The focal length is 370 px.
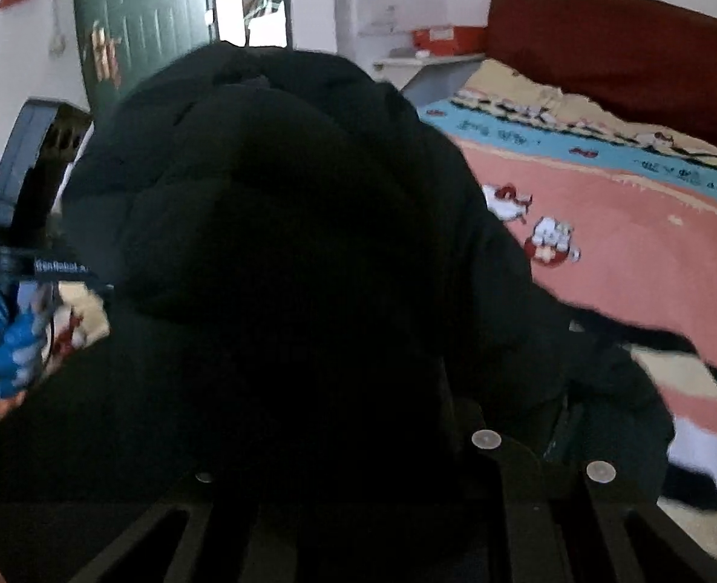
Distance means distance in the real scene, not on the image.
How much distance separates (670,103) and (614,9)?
16.41 inches

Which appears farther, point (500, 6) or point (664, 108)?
point (500, 6)

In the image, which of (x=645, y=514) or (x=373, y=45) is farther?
(x=373, y=45)

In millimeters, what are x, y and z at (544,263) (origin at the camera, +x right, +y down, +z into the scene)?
(259, -37, 475)

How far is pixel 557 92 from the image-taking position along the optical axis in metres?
1.103

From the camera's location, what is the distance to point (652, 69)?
2.767ft

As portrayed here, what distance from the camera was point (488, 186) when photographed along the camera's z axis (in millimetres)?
654

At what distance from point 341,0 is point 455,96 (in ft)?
1.870

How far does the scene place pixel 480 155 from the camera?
31.43 inches

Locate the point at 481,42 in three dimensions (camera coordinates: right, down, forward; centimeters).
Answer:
(49.6, -106.3, 127.1)

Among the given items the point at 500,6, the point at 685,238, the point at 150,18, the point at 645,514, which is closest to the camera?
the point at 645,514

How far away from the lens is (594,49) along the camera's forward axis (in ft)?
3.165

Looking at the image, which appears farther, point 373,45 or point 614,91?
point 373,45

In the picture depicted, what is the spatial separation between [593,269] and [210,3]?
2.205 metres

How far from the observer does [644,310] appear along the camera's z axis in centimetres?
37.0

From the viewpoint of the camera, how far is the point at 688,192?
0.599 metres

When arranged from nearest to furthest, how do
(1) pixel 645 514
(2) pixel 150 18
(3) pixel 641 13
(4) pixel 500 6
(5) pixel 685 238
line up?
(1) pixel 645 514
(5) pixel 685 238
(3) pixel 641 13
(4) pixel 500 6
(2) pixel 150 18

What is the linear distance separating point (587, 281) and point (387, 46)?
1309 mm

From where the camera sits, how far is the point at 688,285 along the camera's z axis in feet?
1.273

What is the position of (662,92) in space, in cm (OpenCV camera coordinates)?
(107.1, -71.3, 85.6)

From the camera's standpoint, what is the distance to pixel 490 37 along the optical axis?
123.3 cm

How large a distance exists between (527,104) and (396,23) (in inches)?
25.14

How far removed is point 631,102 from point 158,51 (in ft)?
7.125
